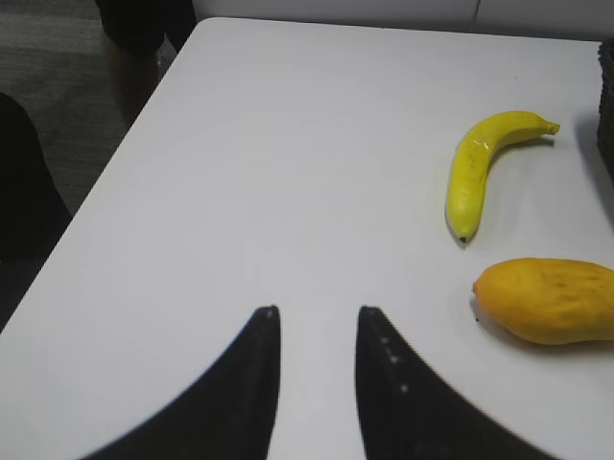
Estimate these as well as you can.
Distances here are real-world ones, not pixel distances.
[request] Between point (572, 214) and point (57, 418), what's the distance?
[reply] The distance from point (572, 214) to point (57, 418) is 16.8 in.
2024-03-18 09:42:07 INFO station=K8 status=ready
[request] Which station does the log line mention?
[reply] Station K8
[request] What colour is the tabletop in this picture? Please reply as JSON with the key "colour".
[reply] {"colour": "white"}
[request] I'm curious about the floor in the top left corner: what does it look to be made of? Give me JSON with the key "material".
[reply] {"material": "wood or wood-look planks"}
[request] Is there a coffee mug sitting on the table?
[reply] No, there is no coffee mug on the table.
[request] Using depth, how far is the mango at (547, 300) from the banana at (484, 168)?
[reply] The segment joining the mango at (547, 300) and the banana at (484, 168) has a length of 5.5 in.
